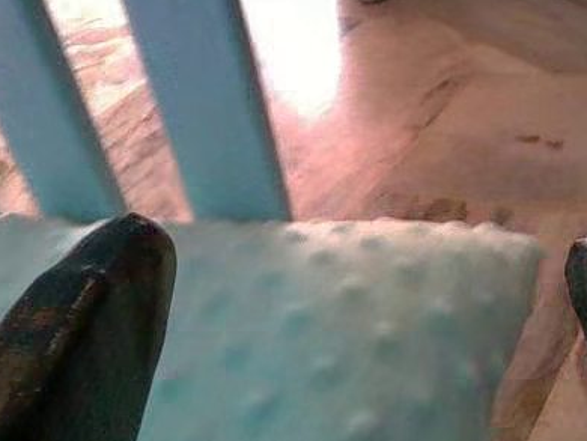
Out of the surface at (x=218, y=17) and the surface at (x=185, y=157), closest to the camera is the surface at (x=218, y=17).
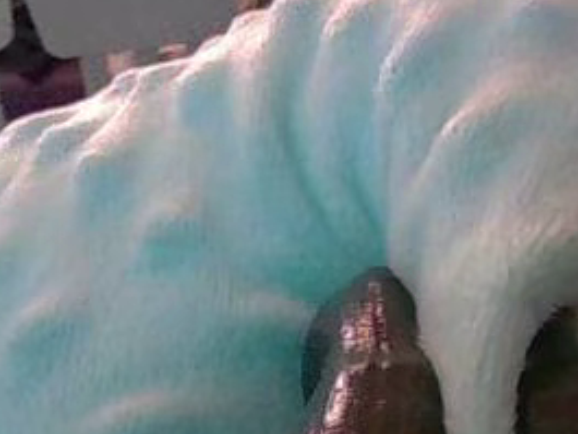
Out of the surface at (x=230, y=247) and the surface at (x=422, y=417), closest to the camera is the surface at (x=422, y=417).
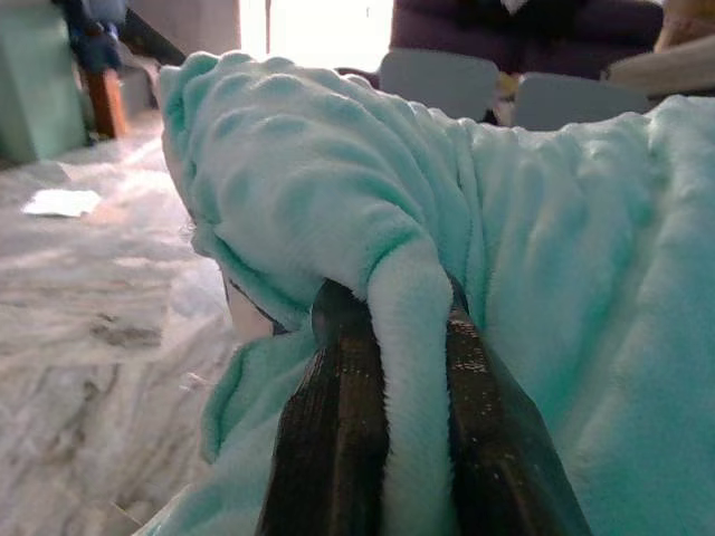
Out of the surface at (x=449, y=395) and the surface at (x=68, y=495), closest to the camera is the surface at (x=449, y=395).
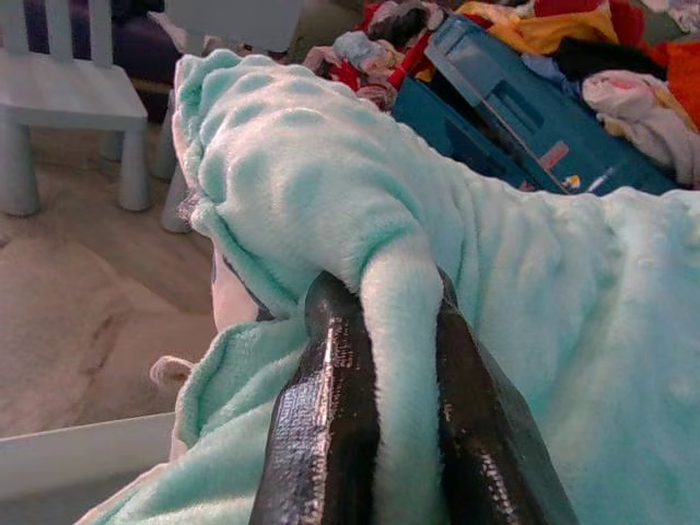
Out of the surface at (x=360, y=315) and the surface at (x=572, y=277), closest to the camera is the surface at (x=360, y=315).
